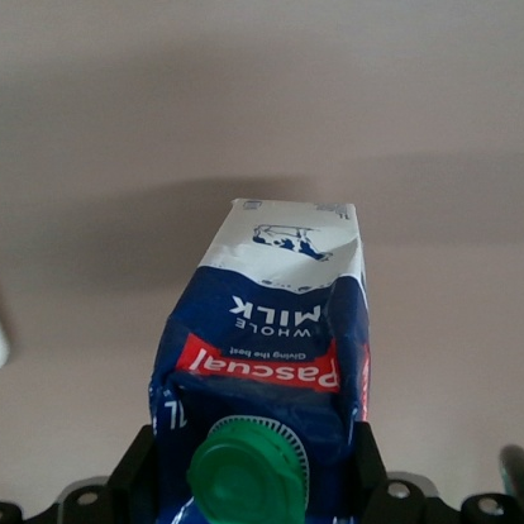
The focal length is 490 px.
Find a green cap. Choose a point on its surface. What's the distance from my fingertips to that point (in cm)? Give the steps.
Where the fingertips would meet: at (255, 443), depth: about 16.4 cm
Green cap: at (247, 477), depth: about 12.3 cm
Ahead = object depth - fingertip depth = 12.3 - 16.4 = -4.1 cm
Right of the fingertips: about 0.1 cm
Down from the fingertips: about -0.6 cm
Distance = sqrt(ahead^2 + right^2 + down^2) = sqrt((-4.1)^2 + 0.1^2 + (-0.6)^2) = 4.1 cm
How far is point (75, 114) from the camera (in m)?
0.387
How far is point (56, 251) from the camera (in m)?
0.443
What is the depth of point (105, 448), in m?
0.561
